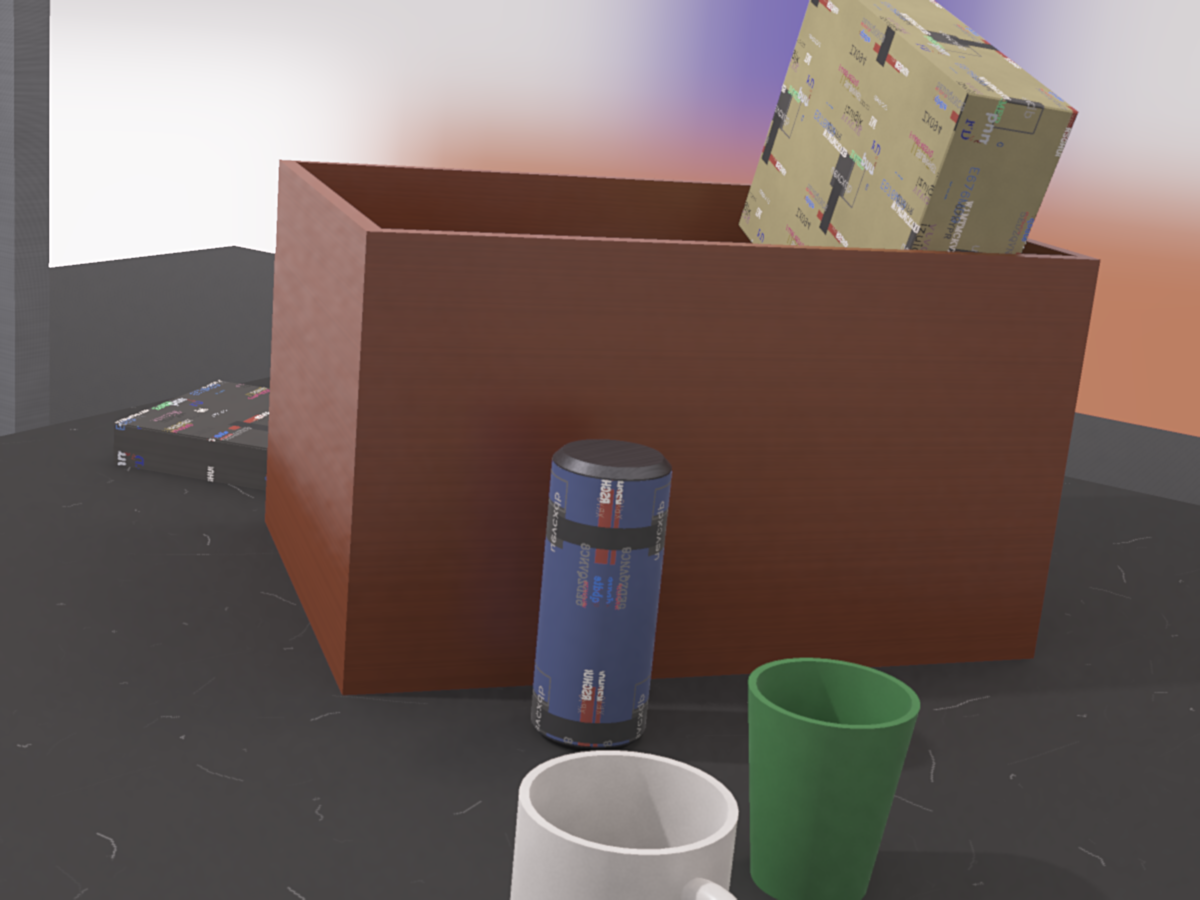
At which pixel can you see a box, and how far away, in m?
(904,136), 0.850 m

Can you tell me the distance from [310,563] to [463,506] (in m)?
0.128

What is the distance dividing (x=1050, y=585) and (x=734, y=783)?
0.379 metres

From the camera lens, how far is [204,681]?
2.610ft

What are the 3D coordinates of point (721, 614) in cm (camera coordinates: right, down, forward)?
(6.1, 8.3, 84.8)

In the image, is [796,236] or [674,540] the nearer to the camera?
[674,540]

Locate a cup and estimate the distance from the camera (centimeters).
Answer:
[823,773], 62.1 centimeters

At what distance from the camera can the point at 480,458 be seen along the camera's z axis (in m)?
0.783

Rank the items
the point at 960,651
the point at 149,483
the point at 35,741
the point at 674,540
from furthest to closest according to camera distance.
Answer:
the point at 149,483, the point at 960,651, the point at 674,540, the point at 35,741

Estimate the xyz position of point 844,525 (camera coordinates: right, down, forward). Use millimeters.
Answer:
(124, 38, 857)

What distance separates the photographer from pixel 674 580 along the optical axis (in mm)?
834

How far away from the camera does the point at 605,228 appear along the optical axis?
40.90 inches

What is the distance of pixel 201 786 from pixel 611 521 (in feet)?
0.667

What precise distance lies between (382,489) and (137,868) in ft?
0.695

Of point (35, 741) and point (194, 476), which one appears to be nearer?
point (35, 741)

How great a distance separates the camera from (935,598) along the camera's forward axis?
34.96 inches

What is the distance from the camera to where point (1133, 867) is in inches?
27.51

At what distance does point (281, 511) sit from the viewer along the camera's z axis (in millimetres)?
967

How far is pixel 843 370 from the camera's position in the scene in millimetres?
832
